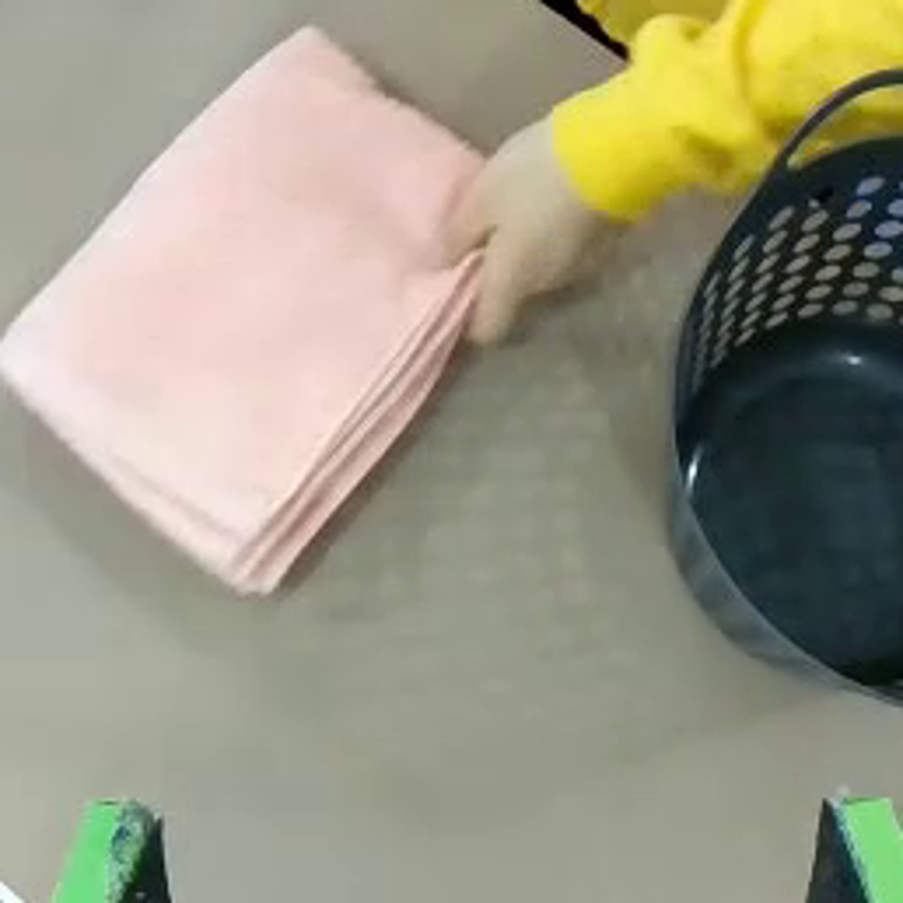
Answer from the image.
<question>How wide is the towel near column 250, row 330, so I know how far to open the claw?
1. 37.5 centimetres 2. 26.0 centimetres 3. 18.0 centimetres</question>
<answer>2</answer>
